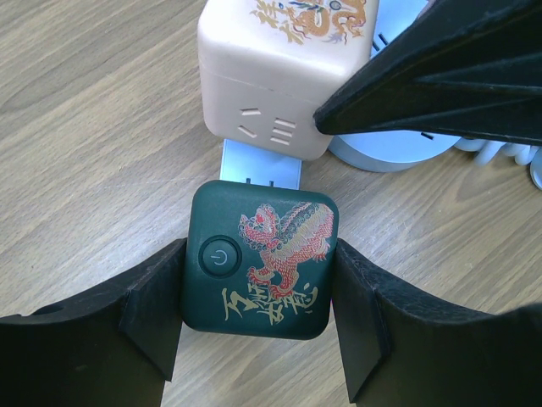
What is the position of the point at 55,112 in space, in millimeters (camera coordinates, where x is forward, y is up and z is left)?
(197, 58, 131)

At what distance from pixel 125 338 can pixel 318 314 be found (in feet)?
0.223

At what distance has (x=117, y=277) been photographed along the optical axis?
99 millimetres

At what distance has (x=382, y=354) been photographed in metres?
0.076

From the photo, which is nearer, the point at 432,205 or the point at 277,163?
the point at 277,163

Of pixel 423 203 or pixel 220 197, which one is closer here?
pixel 220 197

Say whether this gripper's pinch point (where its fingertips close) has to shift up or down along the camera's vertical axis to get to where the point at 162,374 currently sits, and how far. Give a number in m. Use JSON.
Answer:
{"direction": "down", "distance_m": 0.038}

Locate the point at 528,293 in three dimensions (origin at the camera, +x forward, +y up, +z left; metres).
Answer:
(0.225, -0.059, -0.175)

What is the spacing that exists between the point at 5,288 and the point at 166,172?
0.373 feet

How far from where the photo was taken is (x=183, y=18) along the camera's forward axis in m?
0.208

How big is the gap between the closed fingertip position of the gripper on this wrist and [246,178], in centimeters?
3.2

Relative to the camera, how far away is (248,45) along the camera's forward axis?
0.102 meters

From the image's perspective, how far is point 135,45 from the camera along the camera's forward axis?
204 millimetres

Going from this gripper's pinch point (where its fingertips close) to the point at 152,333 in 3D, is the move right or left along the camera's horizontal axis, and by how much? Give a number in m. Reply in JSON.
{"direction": "left", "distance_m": 0.031}

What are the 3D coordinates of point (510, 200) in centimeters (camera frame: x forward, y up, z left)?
(22.7, 0.5, -16.4)

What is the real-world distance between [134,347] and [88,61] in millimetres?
187

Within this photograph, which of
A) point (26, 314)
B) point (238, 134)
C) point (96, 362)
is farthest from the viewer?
point (26, 314)

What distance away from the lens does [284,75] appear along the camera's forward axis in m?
0.107

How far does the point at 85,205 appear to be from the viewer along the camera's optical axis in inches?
7.76

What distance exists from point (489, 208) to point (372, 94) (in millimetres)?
178

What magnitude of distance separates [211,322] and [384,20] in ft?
0.614

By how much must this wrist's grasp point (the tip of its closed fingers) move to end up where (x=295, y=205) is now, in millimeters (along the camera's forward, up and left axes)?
(-25, 17, -14)

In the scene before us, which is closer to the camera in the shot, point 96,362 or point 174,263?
point 96,362

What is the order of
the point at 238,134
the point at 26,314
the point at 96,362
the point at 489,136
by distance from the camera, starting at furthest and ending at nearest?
the point at 26,314 → the point at 238,134 → the point at 489,136 → the point at 96,362

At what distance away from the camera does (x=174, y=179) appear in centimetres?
20.4

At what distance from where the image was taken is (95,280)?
0.196 metres

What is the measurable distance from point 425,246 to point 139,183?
18.8 cm
